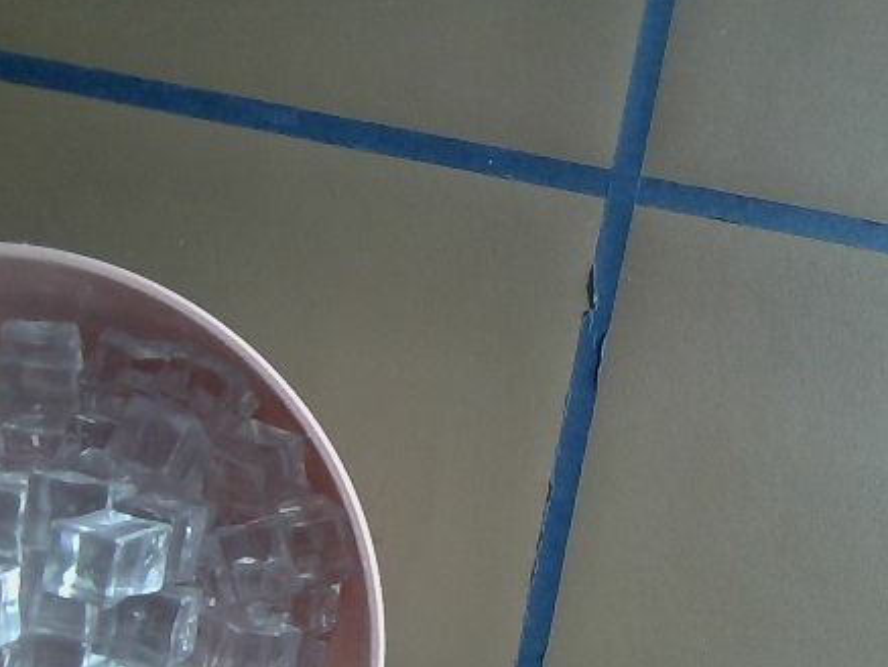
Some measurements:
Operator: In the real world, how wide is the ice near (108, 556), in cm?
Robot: My estimate is 3.2 cm.
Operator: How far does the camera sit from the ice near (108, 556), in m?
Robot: Maybe 0.282 m.
